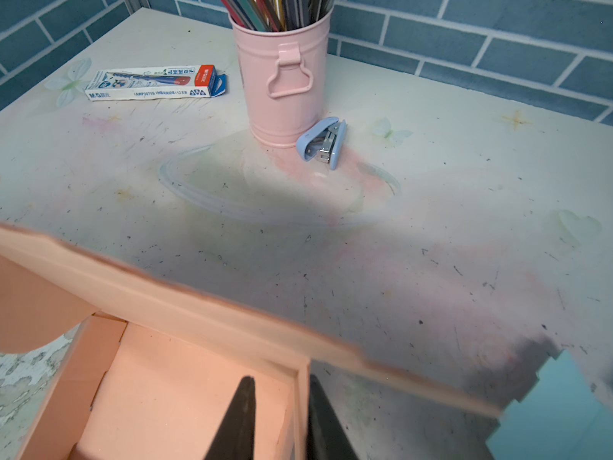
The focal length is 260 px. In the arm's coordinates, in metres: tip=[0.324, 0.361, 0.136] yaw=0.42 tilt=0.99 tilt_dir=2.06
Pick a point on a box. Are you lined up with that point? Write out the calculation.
Box: at (174, 82)
Going straight down, the gripper lands at: (288, 394)
Error right in the image ≈ -0.148 m
Error up in the image ≈ 0.363 m
Image right, in the arm's axes = (cos(yaw), sin(yaw)) = (cos(0.42), sin(0.42)) = (0.913, 0.408)
Image up, in the arm's axes = (-sin(yaw), cos(yaw)) = (-0.408, 0.913)
Move = error right × image right + error up × image up = -0.148 × (0.913, 0.408) + 0.363 × (-0.408, 0.913) = (-0.283, 0.271) m
New position = tip + move = (0.324, 0.361) + (-0.283, 0.271) = (0.041, 0.632) m
Distance to move = √((-0.283)² + 0.271²) = 0.392 m
Lined up (within 0.02 m)? 0.392 ≥ 0.02, so no
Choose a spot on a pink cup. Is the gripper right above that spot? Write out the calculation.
Pink cup: at (282, 58)
Going straight down, the gripper lands at: (288, 394)
Error right in the image ≈ 0.008 m (measured parallel to the ground, though from here the point appears left of the landing spot)
Error up in the image ≈ 0.238 m
Image right, in the arm's axes = (cos(yaw), sin(yaw)) = (cos(0.42), sin(0.42)) = (0.913, 0.408)
Image up, in the arm's axes = (-sin(yaw), cos(yaw)) = (-0.408, 0.913)
Move = error right × image right + error up × image up = 0.008 × (0.913, 0.408) + 0.238 × (-0.408, 0.913) = (-0.090, 0.221) m
New position = tip + move = (0.324, 0.361) + (-0.090, 0.221) = (0.234, 0.582) m
Distance to move = √((-0.090)² + 0.221²) = 0.239 m
Lined up (within 0.02 m)? 0.239 ≥ 0.02, so no
